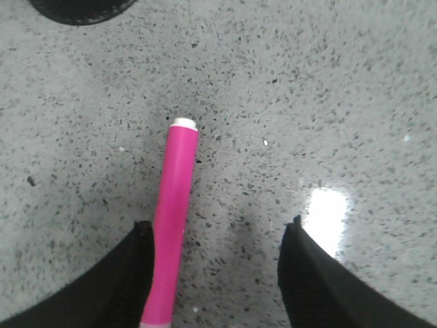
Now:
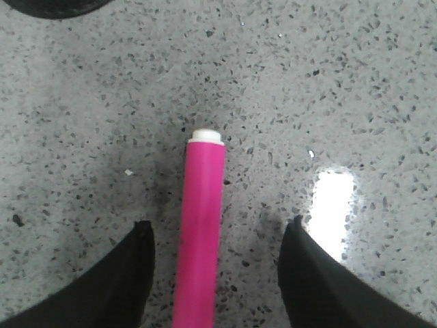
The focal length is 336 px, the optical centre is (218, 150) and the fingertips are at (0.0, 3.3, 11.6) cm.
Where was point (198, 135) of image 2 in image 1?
[177, 121]
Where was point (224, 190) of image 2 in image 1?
[196, 167]
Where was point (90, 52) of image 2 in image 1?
[99, 53]
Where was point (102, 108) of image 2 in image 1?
[104, 97]
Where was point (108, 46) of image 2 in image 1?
[114, 49]
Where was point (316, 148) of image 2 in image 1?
[270, 139]
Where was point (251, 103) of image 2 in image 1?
[222, 101]
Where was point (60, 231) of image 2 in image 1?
[64, 191]
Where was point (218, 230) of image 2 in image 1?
[188, 199]
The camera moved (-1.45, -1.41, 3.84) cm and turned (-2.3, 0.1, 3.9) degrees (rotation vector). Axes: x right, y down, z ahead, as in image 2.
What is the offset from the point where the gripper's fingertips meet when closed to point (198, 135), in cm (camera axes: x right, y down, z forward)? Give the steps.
Same point in image 1: (177, 121)
Lens distortion: small
Corrected for the turn = (177, 121) rotated by (2.3, -0.1, -3.9) degrees = (174, 110)
Disparity in y = 110 − 135 = -25 px
Pixels from centre = 110 − 150 = -40 px
Depth = (focal length × move down − pixels from centre × move ahead) / disparity = (336 × (-1.41) − (-40) × 3.84) / (-25) = (-473.76 − (-153.6)) / (-25) = -320.16 / (-25) = 12.8 cm
Right of the camera = (x − centre x) × depth / focal length = (198 − 218) × 12.8 / 336 = -0.8 cm
Down from the camera = (y − centre y) × depth / focal length = (135 − 150) × 12.8 / 336 = -0.6 cm
Offset = (right, down, depth) − fingertips = (-0.8, -0.6, 12.8) − (0.0, 3.3, 11.6) = (-0.8, -3.9, 1.2) cm
Would closing now pinch that exact spot? no
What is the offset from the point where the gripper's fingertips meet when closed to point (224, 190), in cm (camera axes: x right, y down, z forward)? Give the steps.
Same point in image 1: (196, 167)
Lens distortion: small
Corrected for the turn = (196, 167) rotated by (2.3, -0.1, -3.9) degrees = (196, 155)
Disparity in y = 155 − 190 = -35 px
Pixels from centre = 155 − 150 = 5 px
Depth = (focal length × move down − pixels from centre × move ahead) / disparity = (336 × (-1.41) − 5 × 3.84) / (-35) = (-473.76 − 19.2) / (-35) = -492.96 / (-35) = 14.1 cm
Right of the camera = (x − centre x) × depth / focal length = (224 − 218) × 14.1 / 336 = 0.3 cm
Down from the camera = (y − centre y) × depth / focal length = (190 − 150) × 14.1 / 336 = 1.7 cm
Offset = (right, down, depth) − fingertips = (0.3, 1.7, 14.1) − (0.0, 3.3, 11.6) = (0.3, -1.6, 2.5) cm
Would closing now pinch that exact spot? no
